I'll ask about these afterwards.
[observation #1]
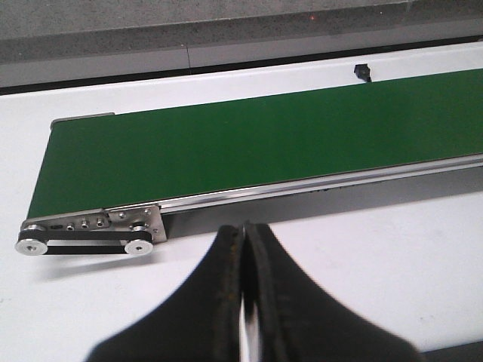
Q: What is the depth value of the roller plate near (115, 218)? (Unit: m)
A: 0.375 m
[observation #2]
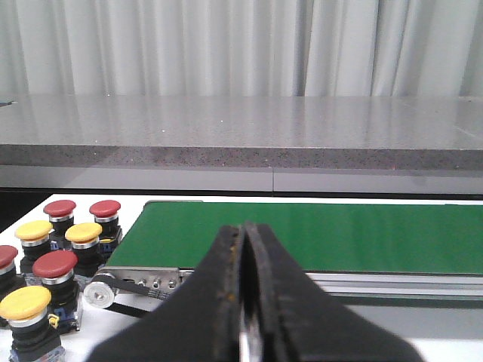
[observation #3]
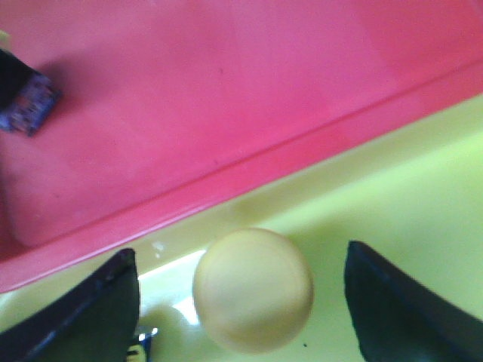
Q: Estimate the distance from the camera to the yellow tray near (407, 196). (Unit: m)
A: 0.194 m
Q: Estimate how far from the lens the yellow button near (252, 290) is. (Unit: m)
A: 0.116 m
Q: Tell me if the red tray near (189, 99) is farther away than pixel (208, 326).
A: yes
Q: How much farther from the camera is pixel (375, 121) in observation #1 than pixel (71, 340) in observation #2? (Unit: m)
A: 0.080 m
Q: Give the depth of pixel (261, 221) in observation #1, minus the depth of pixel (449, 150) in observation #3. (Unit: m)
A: 0.239 m
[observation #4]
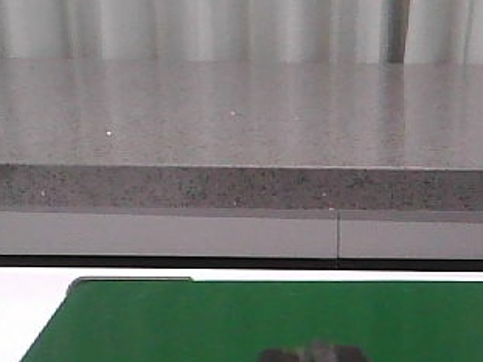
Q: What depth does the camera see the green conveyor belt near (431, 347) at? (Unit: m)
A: 0.400 m
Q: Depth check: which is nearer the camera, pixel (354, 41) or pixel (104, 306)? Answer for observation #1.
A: pixel (104, 306)
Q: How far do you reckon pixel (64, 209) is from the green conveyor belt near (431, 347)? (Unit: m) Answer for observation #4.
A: 0.391 m
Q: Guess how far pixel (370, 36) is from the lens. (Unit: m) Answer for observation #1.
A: 0.649 m
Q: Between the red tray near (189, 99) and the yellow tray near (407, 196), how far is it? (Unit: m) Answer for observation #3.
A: 0.131 m
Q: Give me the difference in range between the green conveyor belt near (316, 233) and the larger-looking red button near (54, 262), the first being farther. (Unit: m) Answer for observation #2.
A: 0.057 m
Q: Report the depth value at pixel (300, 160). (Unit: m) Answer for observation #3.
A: 0.172 m
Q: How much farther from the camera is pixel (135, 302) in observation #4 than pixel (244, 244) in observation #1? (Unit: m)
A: 0.354 m
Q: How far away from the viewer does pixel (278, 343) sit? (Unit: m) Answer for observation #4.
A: 0.411 m
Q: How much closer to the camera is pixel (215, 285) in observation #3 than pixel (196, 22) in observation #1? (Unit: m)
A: 0.465 m
